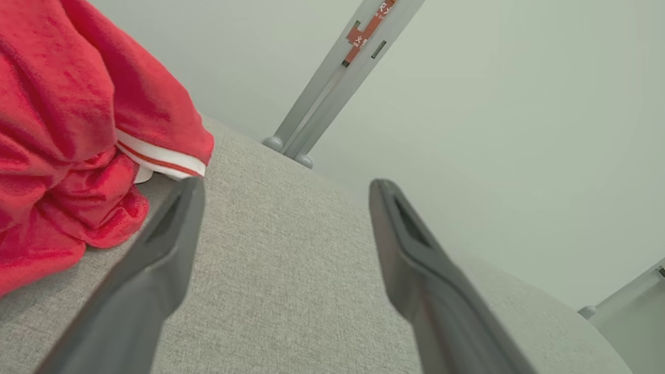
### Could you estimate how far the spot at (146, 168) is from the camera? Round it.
About 25 centimeters.

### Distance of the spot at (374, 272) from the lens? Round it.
About 38 centimeters.

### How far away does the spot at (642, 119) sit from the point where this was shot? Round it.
About 85 centimeters.

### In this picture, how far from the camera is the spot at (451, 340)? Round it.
About 7 centimeters.

